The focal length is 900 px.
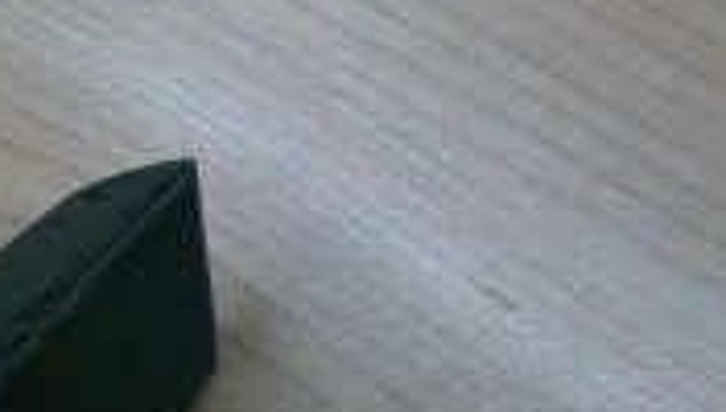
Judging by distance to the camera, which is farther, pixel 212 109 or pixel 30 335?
pixel 212 109

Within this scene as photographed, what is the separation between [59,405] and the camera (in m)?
0.07

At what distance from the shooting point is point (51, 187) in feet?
0.39

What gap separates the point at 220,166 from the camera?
0.12 m

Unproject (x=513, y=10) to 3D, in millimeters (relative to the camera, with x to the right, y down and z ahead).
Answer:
(20, -26, 118)

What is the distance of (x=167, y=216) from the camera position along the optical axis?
8.0cm

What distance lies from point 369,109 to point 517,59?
2.0 centimetres

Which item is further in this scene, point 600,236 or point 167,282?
point 600,236

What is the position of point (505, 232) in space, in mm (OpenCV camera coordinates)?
(17, 3, 106)

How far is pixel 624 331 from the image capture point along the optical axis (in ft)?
0.33

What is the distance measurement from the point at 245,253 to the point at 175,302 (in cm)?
2.9

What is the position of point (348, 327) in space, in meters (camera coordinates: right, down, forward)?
(-0.001, 0.014, 0.106)

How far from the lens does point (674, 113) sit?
10.8cm

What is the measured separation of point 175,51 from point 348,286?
0.04 metres

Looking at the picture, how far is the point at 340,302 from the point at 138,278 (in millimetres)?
35

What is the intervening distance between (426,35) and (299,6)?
0.72 inches

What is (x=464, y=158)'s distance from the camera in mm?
111

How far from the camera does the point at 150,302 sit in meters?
0.08

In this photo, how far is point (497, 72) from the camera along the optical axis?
0.11 meters
